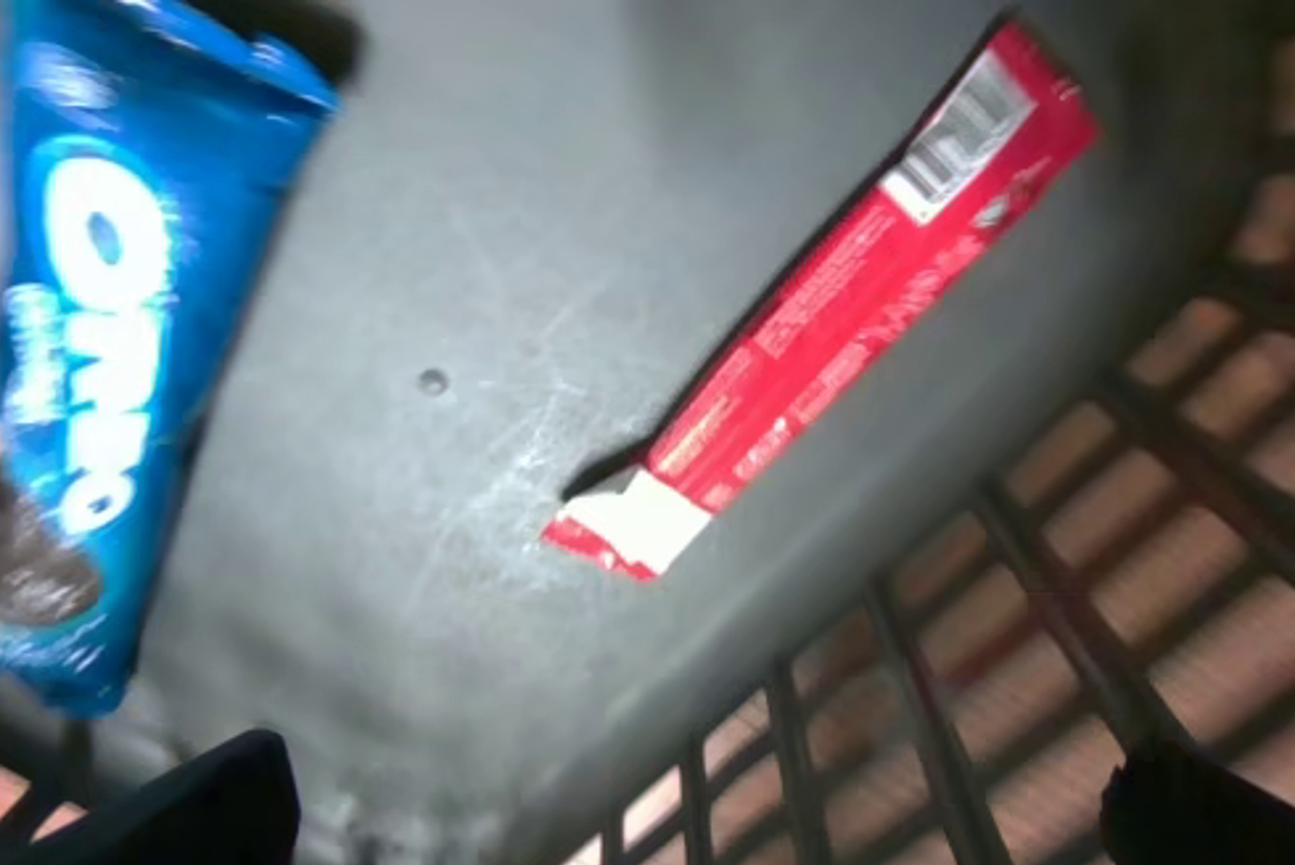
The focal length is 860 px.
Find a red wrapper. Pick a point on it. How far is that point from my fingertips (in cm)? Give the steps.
Where the fingertips would meet: at (688, 781), depth: about 9.5 cm
Red wrapper: at (1002, 133), depth: about 17.9 cm
Forward = object depth - fingertip depth = 17.9 - 9.5 = 8.4 cm
Right of the fingertips: about 6.5 cm
Down from the fingertips: about -10.6 cm
Distance = sqrt(forward^2 + right^2 + down^2) = sqrt(8.4^2 + 6.5^2 + (-10.6)^2) = 15.0 cm
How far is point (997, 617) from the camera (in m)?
0.177
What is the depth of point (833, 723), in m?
0.200
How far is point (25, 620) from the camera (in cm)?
21.7
